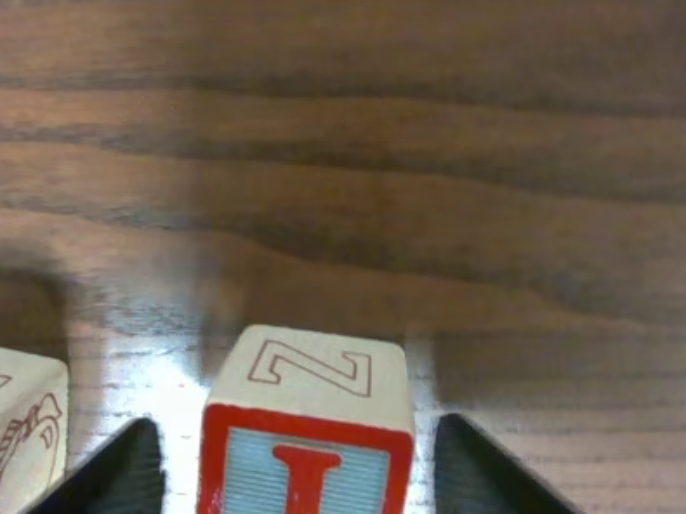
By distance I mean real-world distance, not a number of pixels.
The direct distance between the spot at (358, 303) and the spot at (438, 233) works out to 19 millimetres.
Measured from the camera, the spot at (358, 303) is 104 millimetres away.
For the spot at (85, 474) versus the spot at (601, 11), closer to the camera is the spot at (85, 474).
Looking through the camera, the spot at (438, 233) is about 101 millimetres away.
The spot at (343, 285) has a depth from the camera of 104 millimetres.
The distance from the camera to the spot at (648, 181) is 97 millimetres.
